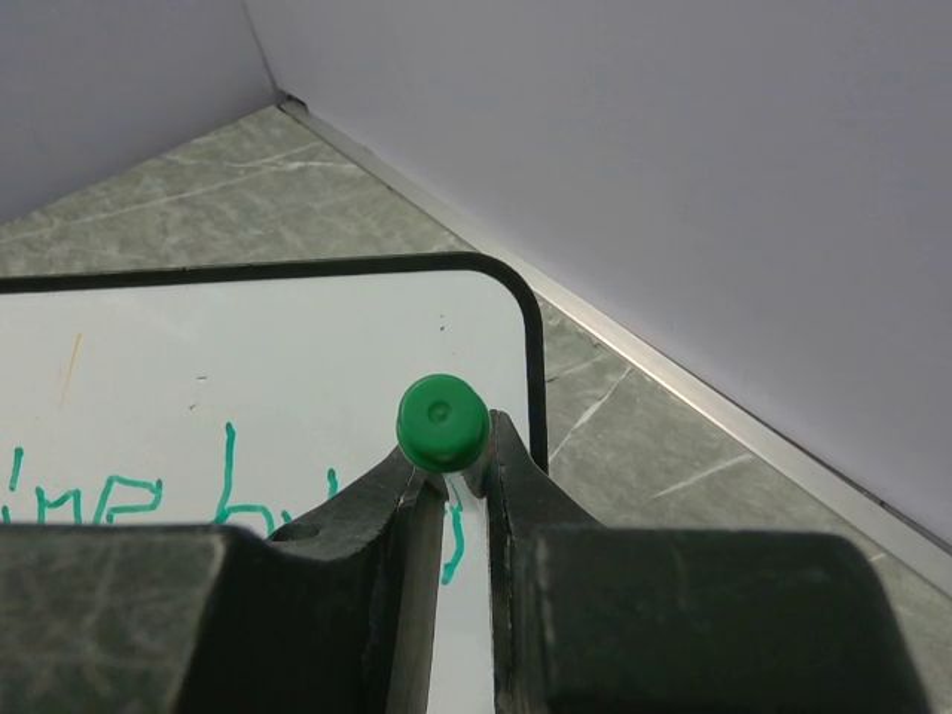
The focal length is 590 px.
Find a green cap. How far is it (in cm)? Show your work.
Pixel: (441, 417)
Opposite edges: (444, 375), (444, 472)
Apparent size = 472 - 375 = 97 px
Physical size ≈ 1.5 cm
Depth = focal length * physical size / apparent size = 590 * 1.5 / 97 = 9.1 cm
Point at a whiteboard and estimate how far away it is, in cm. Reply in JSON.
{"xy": [232, 394], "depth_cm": 19.7}
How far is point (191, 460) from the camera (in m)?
0.198
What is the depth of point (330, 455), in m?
0.194
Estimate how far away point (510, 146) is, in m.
0.430
